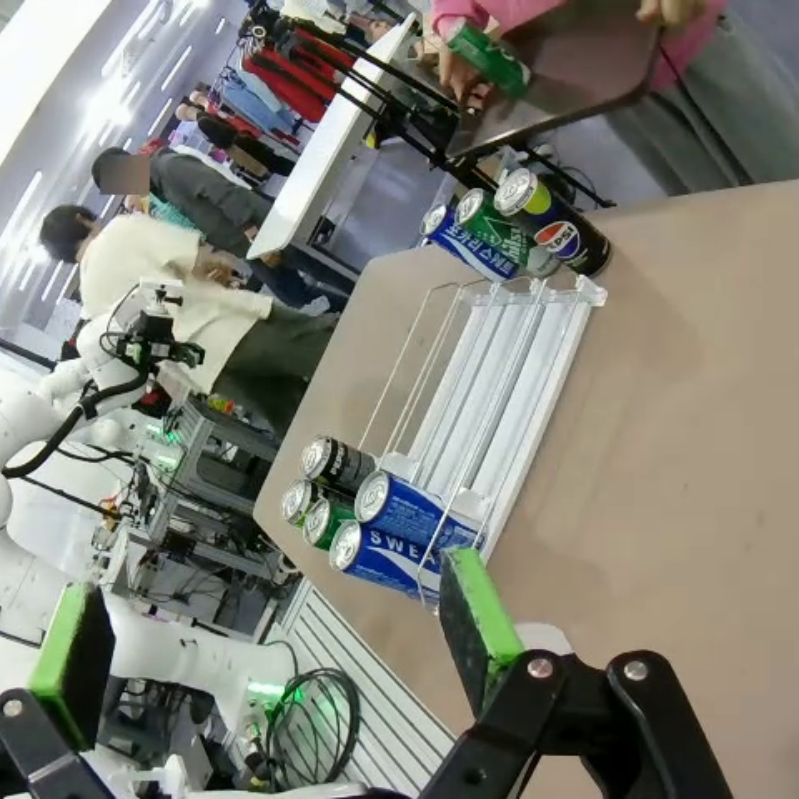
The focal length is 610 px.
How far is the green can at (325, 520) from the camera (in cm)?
64.5
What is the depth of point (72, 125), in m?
4.660
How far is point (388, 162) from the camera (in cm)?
400.1
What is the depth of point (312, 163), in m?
2.217
